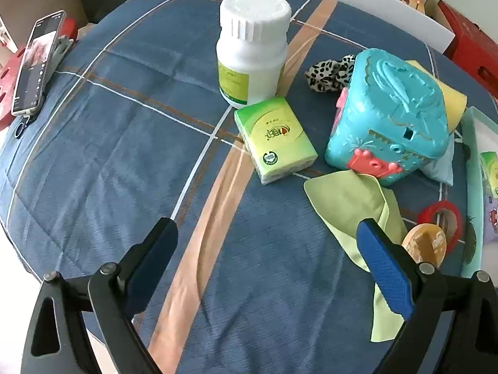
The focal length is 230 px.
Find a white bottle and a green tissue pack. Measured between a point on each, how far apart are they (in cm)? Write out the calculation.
White bottle: at (252, 49), depth ~ 14.8 cm
Green tissue pack: at (276, 139), depth ~ 17.7 cm
Offset in the image plane ~ 6.4 cm
Depth offset = 17.7 - 14.8 = 2.9 cm
Straight-line distance = sqrt(offset in the image plane**2 + depth offset**2) = sqrt(6.4**2 + 2.9**2) = 7.0 cm
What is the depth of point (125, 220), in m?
0.158
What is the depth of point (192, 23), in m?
0.263
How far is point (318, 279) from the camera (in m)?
0.152
